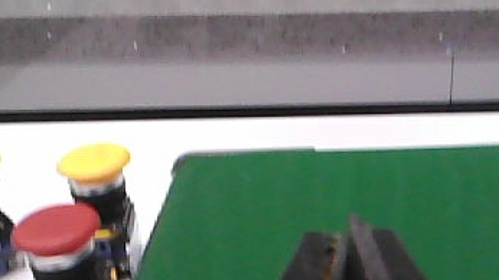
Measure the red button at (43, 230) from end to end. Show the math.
True span ≈ 3.7 cm
Edges: (13, 233), (97, 227)
Span in pixels = sqrt((97 - 13)^2 + (233 - 227)^2) = 84 px
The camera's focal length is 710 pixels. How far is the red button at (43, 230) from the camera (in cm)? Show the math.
Distance = focal length * true span / span in pixels = 710 * 3.7 / 84 = 31.3 cm
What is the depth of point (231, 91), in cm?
59.5
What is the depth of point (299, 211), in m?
0.347
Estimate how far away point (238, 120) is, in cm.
59.5
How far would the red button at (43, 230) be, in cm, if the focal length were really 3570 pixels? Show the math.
Distance = focal length * true span / span in pixels = 3570 * 3.7 / 84 = 157.2 cm
